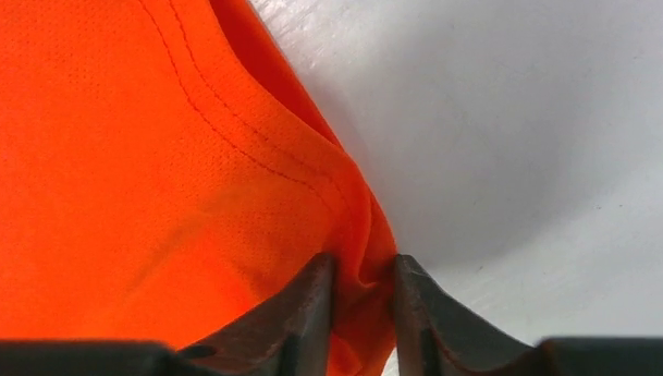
Input: Less than 7 centimeters between the lens and the bunched orange hem @ (78,138)? Write 1 for yes and 0 for no.
Output: 0
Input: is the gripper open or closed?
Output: closed on the fabric
Input: What's the distance to the surface at (543,255) from the camera position? In centimetres, please.
Output: 14.2 centimeters.
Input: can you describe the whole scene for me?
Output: bright orange cloth fills the left side of the view, with a double line of stitching running along its edge. two dark gripper fingers come in from the bottom and pinch a fold of it. the right side is a plain whitish-grey surface with a soft shadow.
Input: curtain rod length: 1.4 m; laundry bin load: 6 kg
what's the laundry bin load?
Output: 6 kg
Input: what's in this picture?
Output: a close-up of bright orange fabric with a stitched hem, bunched up between two dark gripper fingers over a pale surface.
Input: Let me know the depth of the surface at (48,26). In centimetres, please.
Output: 12.0 centimeters.
